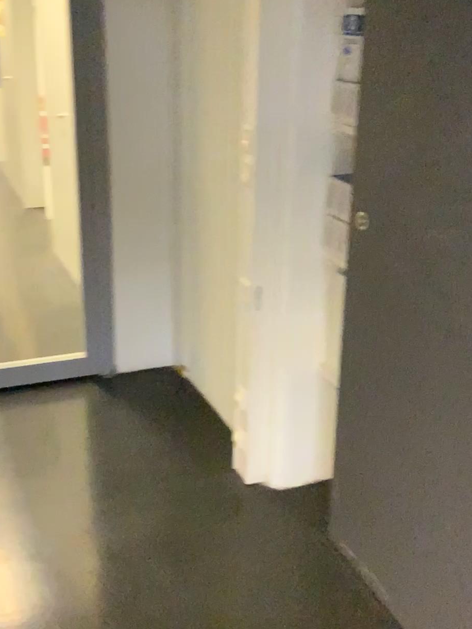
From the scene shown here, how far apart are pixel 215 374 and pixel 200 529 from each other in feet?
2.59

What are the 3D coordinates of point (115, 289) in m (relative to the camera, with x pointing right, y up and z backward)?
(-0.53, 0.11, -3.62)

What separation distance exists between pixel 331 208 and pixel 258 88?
0.43 metres

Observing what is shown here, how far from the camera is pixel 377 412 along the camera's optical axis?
7.30 feet

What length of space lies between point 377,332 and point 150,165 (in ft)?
5.35

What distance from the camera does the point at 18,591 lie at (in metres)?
2.35

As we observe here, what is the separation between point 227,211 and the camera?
9.83 feet

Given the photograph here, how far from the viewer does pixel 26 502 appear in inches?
109

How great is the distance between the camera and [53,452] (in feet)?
10.1

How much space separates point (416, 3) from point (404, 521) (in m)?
1.28

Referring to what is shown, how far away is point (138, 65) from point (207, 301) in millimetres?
990

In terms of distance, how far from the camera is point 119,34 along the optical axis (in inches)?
128

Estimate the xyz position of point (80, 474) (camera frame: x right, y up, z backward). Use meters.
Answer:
(-0.55, -0.56, -2.94)

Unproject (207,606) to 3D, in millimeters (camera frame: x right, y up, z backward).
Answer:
(-77, -810, -2307)

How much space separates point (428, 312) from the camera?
6.37 ft

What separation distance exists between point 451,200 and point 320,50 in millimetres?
802

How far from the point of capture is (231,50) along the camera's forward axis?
2.83 meters

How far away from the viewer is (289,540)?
2.60 meters
